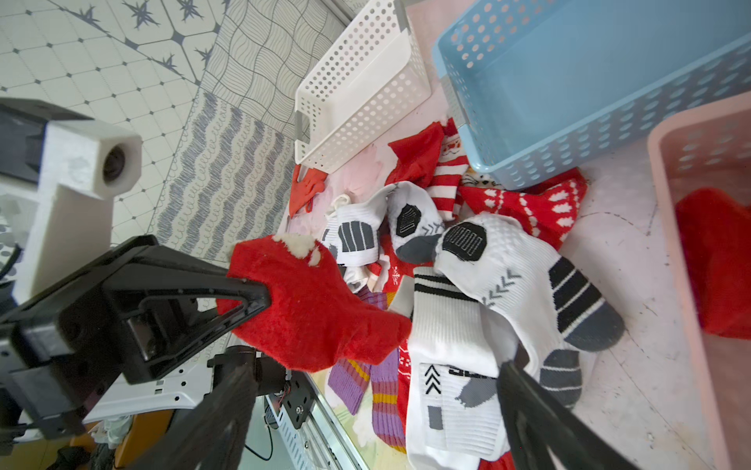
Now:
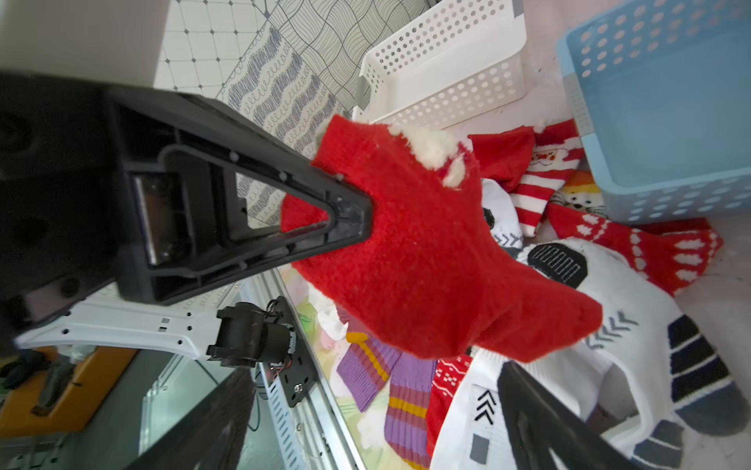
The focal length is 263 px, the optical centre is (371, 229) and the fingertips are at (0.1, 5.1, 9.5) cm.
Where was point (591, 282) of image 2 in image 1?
[489, 250]
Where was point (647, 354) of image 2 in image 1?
[529, 300]
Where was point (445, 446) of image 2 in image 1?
[413, 423]
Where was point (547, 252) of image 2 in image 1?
[456, 233]
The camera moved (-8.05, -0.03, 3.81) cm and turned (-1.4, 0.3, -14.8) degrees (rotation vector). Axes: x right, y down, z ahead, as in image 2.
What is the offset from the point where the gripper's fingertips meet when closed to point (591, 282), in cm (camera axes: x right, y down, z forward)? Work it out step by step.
In image 1: (489, 250)
Lens distortion: small
With the camera's turn undone = (489, 250) rotated by (1.4, -0.3, 14.8) degrees = (479, 273)
Shift in x = 479 - 591 = -112 px
Pixels from centre = 479 - 371 = 108 px
Depth = (focal length * move right - pixels from centre * move ahead) / shift = (263 * (-8.05) - 108 * 3.81) / (-112) = (-2117.15 - 411.48) / (-112) = -2528.63 / (-112) = 22.6 cm
Right of the camera ≈ 18.9 cm
Down from the camera ≈ 4.3 cm
From the fingertips = (right, down, depth) - fingertips = (18.9, 4.3, 22.6) - (0.1, 5.1, 9.5) = (18.8, -0.8, 13.1) cm
Between the fingers? no
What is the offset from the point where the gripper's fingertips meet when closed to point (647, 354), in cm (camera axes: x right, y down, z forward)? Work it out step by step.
In image 1: (529, 300)
Lens distortion: small
With the camera's turn undone = (529, 300) rotated by (1.4, -0.3, 14.8) degrees = (504, 330)
Shift in x = 504 - 647 = -143 px
Pixels from centre = 504 - 371 = 133 px
Depth = (focal length * move right - pixels from centre * move ahead) / shift = (263 * (-8.05) - 133 * 3.81) / (-143) = (-2117.15 - 506.73) / (-143) = -2623.88 / (-143) = 18.3 cm
Right of the camera ≈ 19.2 cm
Down from the camera ≈ 8.1 cm
From the fingertips = (right, down, depth) - fingertips = (19.2, 8.1, 18.3) - (0.1, 5.1, 9.5) = (19.1, 3.0, 8.8) cm
Between the fingers? no
